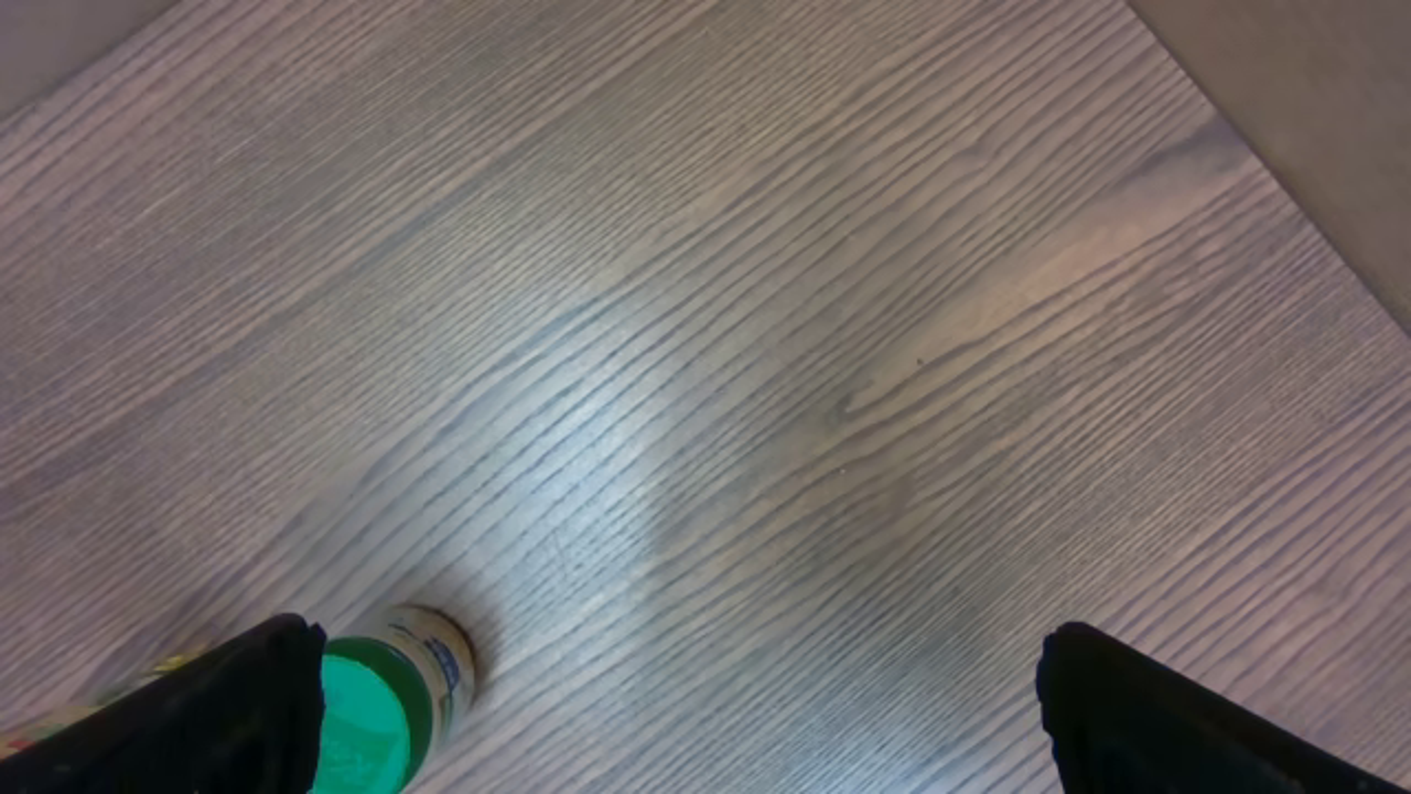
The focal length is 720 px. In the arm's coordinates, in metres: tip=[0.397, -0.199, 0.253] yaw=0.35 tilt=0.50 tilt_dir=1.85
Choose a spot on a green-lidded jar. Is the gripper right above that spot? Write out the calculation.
Green-lidded jar: pixel (400, 669)
Spot straight below the gripper: (681, 502)
Error right in the picture ≈ -0.109 m
Error up in the picture ≈ -0.058 m
Picture right, in the arm's axes = (cos(yaw), sin(yaw)) = (cos(0.35), sin(0.35)) = (0.939, 0.343)
Picture up, in the arm's axes = (-sin(yaw), cos(yaw)) = (-0.343, 0.939)
Move = error right × picture right + error up × picture up = -0.109 × (0.939, 0.343) + (-0.058) × (-0.343, 0.939) = (-0.082, -0.092) m
Goal = tip + move = (0.397, -0.199) + (-0.082, -0.092) = (0.315, -0.291) m
Distance to move = √((-0.082)² + (-0.092)²) = 0.123 m
Lined up (within 0.02 m)? 0.123 ≥ 0.02, so no
